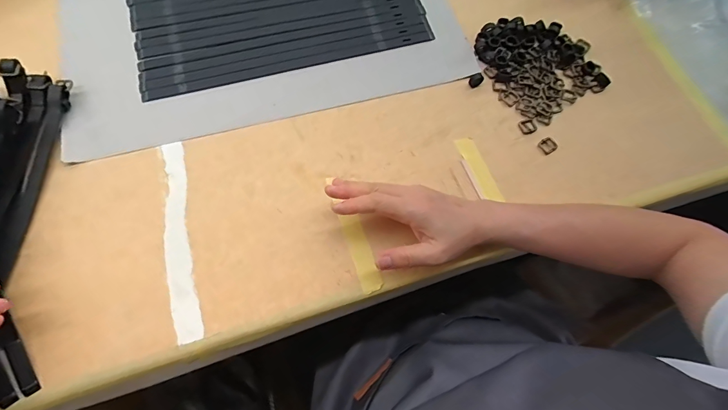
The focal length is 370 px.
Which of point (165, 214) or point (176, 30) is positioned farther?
point (176, 30)

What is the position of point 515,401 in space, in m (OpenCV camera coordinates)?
(0.120, 0.156, 0.290)

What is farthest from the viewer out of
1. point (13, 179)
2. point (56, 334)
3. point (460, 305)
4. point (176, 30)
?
point (460, 305)

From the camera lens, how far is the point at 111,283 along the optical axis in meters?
0.395

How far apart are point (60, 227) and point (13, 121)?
0.141 meters

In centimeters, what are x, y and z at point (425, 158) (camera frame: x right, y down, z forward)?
(7.9, -6.0, 47.2)

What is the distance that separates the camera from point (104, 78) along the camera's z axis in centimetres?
49.8

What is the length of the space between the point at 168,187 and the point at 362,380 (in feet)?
1.189

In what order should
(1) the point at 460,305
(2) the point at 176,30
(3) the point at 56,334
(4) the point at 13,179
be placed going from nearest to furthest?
(3) the point at 56,334, (4) the point at 13,179, (2) the point at 176,30, (1) the point at 460,305

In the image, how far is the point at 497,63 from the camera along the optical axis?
1.737 ft

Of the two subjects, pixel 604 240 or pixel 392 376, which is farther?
pixel 392 376

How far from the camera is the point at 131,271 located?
402mm

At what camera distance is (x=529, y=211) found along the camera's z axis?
40.4cm

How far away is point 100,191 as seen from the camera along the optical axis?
43.7 centimetres

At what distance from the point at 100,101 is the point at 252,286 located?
32.9 cm

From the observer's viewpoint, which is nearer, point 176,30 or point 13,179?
point 13,179

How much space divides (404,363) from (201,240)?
28.9 cm

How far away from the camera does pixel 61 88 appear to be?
464mm

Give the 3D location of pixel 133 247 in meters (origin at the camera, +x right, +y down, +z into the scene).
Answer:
(-0.259, 0.048, 0.413)

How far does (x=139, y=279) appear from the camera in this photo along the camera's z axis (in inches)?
15.73

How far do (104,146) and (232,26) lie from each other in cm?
24.3

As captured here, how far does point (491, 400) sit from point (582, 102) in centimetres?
44.4

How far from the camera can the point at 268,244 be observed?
41.9 cm
